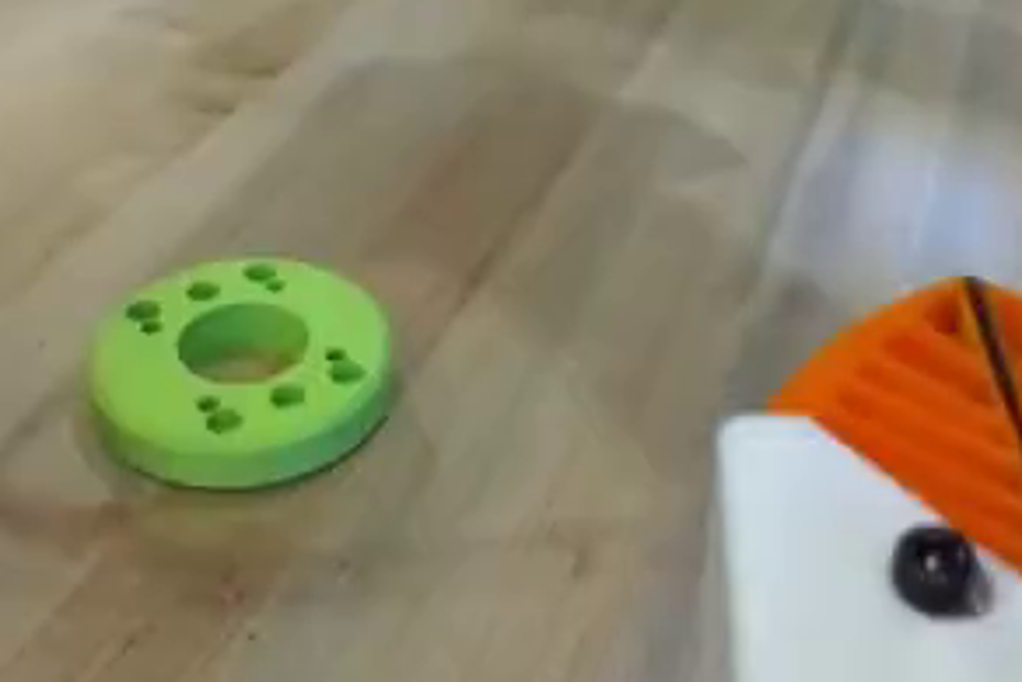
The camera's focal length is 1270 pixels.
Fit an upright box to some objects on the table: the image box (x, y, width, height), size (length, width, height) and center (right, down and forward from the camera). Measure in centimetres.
1. green plastic ring: [88, 259, 308, 231]; [8.6, 8.0, 2.1]; [-7.8, 1.2, 39.7] cm

